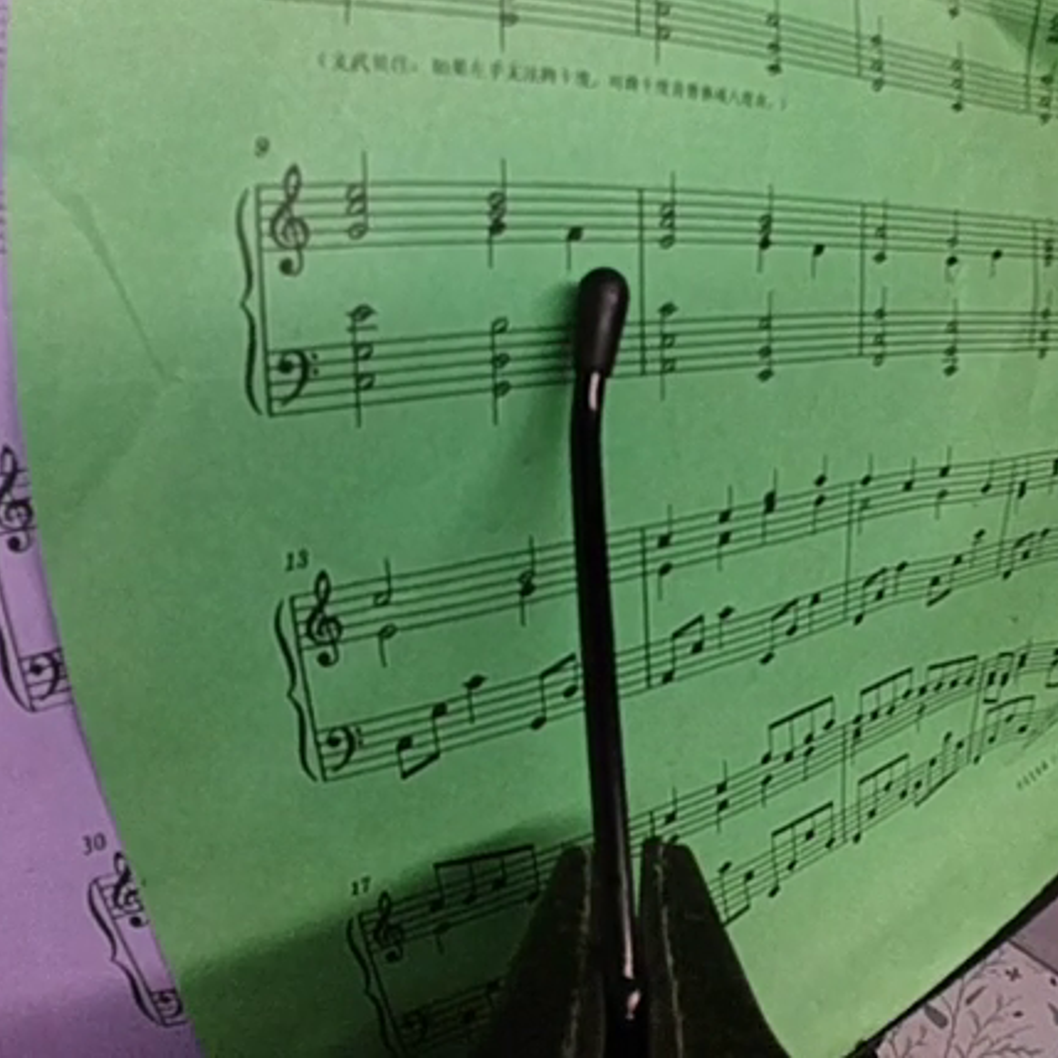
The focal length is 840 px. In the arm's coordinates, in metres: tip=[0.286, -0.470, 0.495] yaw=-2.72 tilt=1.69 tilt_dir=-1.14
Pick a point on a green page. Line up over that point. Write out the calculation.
Green page: at (337, 117)
Where the gripper would land: (626, 879)
Error right in the image ≈ -0.037 m
Error up in the image ≈ 0.013 m
Image right, in the arm's axes = (cos(yaw), sin(yaw)) = (cos(-2.72), sin(-2.72)) = (-0.912, -0.409)
Image up, in the arm's axes = (-sin(yaw), cos(yaw)) = (0.409, -0.912)
Move = error right × image right + error up × image up = -0.037 × (-0.912, -0.409) + 0.013 × (0.409, -0.912) = (0.039, 0.003) m
Goal = tip + move = (0.286, -0.470) + (0.039, 0.003) = (0.325, -0.467) m
Distance to move = √(0.039² + 0.003²) = 0.039 m
Lined up before the move (within 0.02 m)? 0.039 ≥ 0.02, so no
